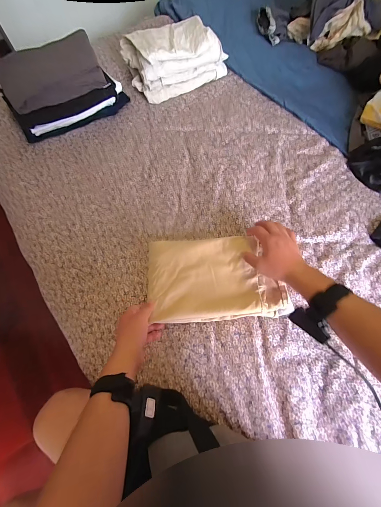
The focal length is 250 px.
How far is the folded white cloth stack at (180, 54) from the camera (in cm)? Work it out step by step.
Endpoints: (131, 82), (222, 47)
True size ≈ 30.4 cm
Size in the image = √((222 - 131)² + (82 - 47)²) = 97 px
Distance = focal length × true size / size in the image = 250 × 30.4 / 97 = 78.4 cm
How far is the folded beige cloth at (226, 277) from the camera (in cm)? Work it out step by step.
Endpoints: (147, 296), (287, 287)
True size ≈ 28.9 cm
Size in the image = √((287 - 147)² + (296 - 287)²) = 140 px
Distance = focal length × true size / size in the image = 250 × 28.9 / 140 = 51.6 cm
